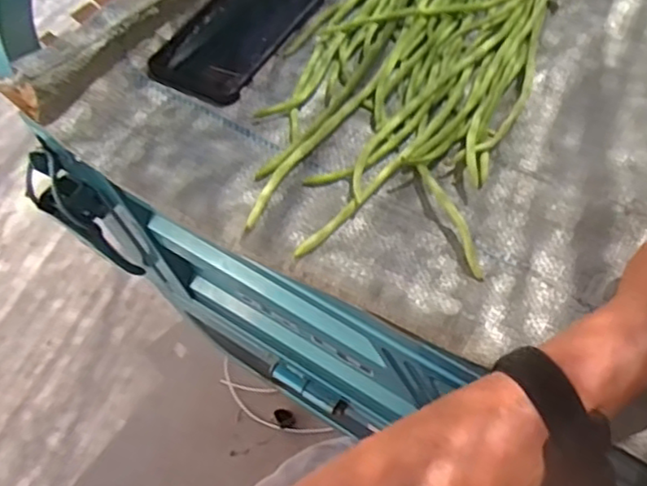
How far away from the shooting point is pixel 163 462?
1.262m

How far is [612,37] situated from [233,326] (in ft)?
1.633

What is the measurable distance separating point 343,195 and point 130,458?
3.261 ft

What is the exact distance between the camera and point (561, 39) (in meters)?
0.514

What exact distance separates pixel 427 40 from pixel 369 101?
77 millimetres

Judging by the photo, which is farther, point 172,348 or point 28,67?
point 172,348

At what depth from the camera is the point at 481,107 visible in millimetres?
465

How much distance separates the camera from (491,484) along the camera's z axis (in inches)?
11.06

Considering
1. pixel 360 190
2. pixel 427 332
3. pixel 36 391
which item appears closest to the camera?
pixel 427 332

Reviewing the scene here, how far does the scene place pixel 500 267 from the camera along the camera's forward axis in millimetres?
406

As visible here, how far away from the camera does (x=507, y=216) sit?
42.8 centimetres

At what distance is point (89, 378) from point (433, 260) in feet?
3.578

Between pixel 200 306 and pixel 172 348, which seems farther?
pixel 172 348

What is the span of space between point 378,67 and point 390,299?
0.660 ft

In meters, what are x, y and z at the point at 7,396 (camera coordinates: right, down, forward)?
(-0.591, 0.294, 1.344)

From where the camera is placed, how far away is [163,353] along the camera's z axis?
4.476 feet

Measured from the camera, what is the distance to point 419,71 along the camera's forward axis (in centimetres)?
50.3

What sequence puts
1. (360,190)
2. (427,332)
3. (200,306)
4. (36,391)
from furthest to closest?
(36,391) → (200,306) → (360,190) → (427,332)

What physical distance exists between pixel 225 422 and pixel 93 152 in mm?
886

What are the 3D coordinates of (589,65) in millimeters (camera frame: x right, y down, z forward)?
(215, -143, 496)

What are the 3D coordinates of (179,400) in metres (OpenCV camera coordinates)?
(-0.267, 0.303, 1.303)

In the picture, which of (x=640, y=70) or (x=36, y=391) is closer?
(x=640, y=70)

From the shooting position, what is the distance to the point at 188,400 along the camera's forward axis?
130.1cm
